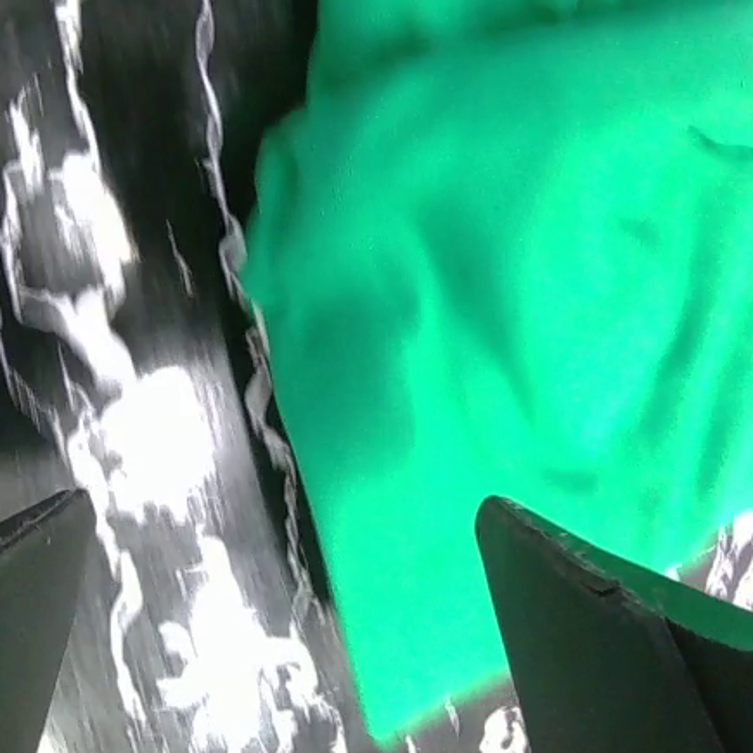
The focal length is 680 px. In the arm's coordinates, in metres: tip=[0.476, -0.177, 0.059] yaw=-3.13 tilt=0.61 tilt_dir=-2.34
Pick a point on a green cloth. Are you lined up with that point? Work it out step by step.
Green cloth: pixel (454, 281)
Where the gripper would land, going straight down: (222, 437)
Gap right in the picture ≈ 0.055 m
Gap up in the picture ≈ 0.041 m
Picture right, in the arm's axes = (cos(yaw), sin(yaw)) = (cos(-3.13), sin(-3.13)) = (-1.000, -0.012)
Picture up, in the arm's axes = (-sin(yaw), cos(yaw)) = (0.012, -1.000)
Move = gap right × picture right + gap up × picture up = 0.055 × (-1.000, -0.012) + 0.041 × (0.012, -1.000) = (-0.055, -0.042) m
Goal = tip + move = (0.476, -0.177) + (-0.055, -0.042) = (0.421, -0.219) m
Length of the move = √((-0.055)² + (-0.042)²) = 0.069 m
Lined up (within 0.02 m)? 0.069 ≥ 0.02, so no
